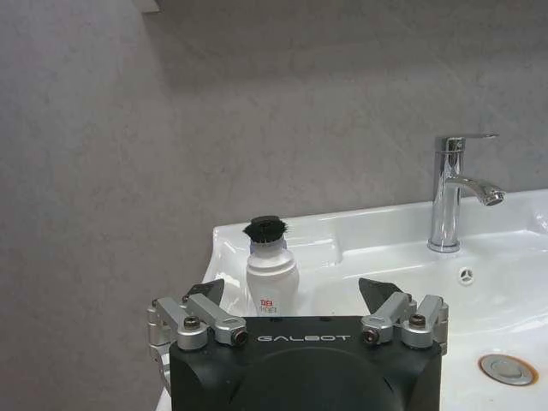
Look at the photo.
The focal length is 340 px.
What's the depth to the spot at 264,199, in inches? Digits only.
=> 24.2
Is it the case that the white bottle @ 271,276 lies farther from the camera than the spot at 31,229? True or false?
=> False
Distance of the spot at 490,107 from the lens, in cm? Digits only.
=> 61.2
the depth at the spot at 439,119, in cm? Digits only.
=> 61.0
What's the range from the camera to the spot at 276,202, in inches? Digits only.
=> 24.3
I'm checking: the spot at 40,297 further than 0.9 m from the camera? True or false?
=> False
